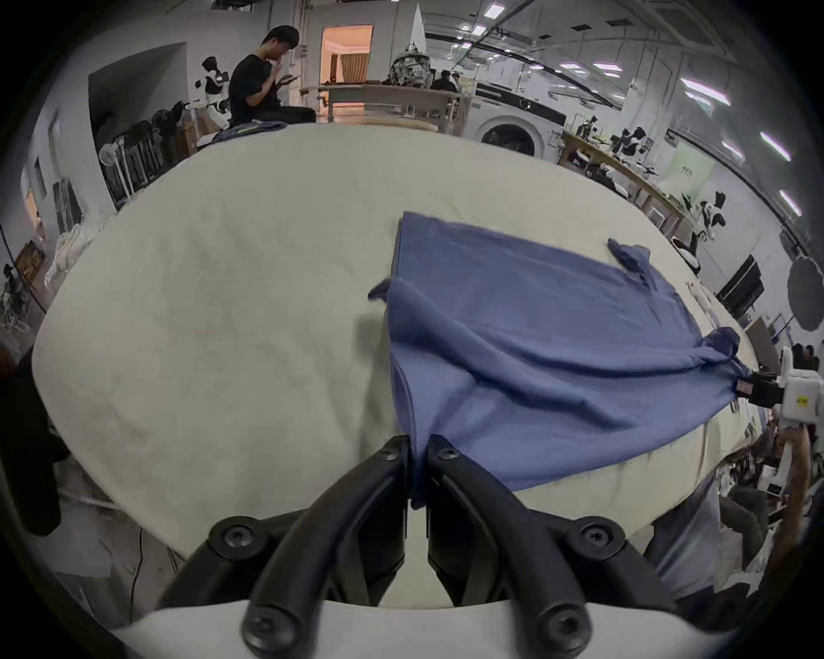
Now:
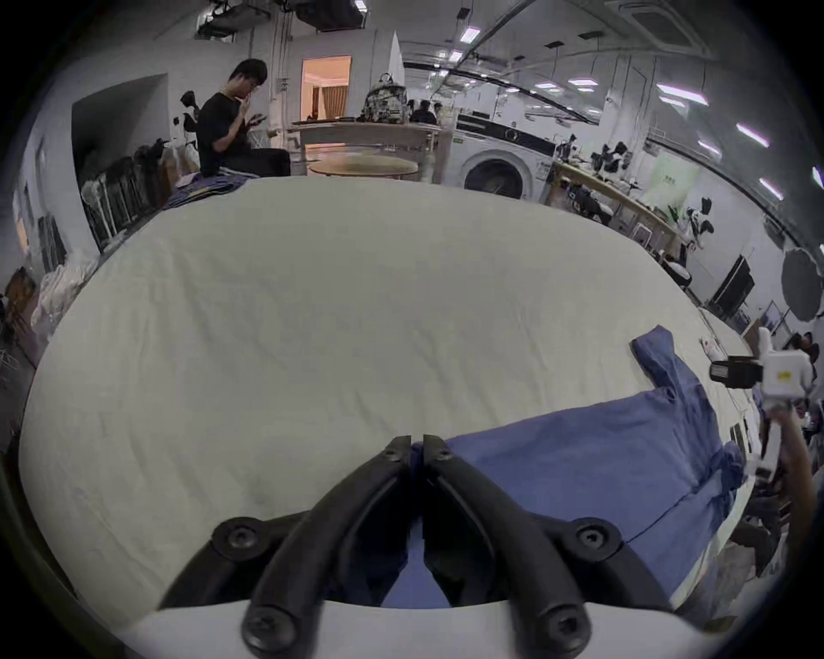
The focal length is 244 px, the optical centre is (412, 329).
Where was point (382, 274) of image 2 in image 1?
[416, 171]
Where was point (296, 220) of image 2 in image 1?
[344, 144]
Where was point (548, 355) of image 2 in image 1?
[534, 225]
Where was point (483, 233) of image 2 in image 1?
[491, 165]
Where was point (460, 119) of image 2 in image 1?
[478, 87]
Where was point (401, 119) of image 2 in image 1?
[425, 85]
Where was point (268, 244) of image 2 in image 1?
[326, 154]
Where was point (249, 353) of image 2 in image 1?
[324, 195]
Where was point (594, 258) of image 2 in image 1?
[586, 199]
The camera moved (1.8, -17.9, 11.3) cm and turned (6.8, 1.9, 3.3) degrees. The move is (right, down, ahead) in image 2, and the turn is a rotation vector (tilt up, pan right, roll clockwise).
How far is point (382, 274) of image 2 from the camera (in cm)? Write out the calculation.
Same point in image 1: (416, 171)
Lens distortion: too large to triangulate
Depth ≈ 33.2 cm
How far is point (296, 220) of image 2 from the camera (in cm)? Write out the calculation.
Same point in image 1: (344, 144)
Lens distortion: too large to triangulate
Depth ≈ 41.9 cm
